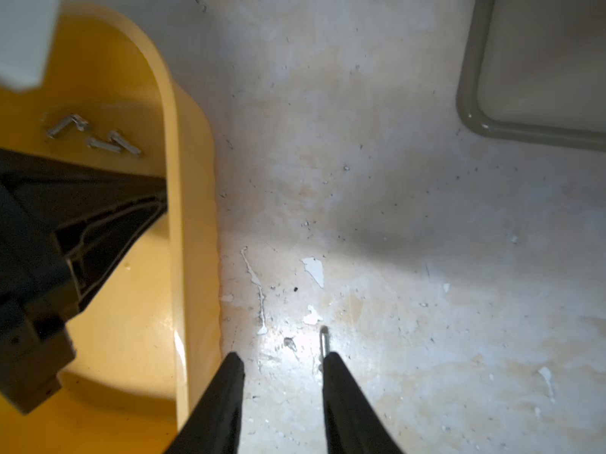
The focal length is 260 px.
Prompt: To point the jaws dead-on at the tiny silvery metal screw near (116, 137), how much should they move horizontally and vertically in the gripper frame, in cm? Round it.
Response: 11 cm to the left, 6 cm up

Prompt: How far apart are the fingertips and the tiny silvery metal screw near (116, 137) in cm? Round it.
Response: Roughly 17 cm

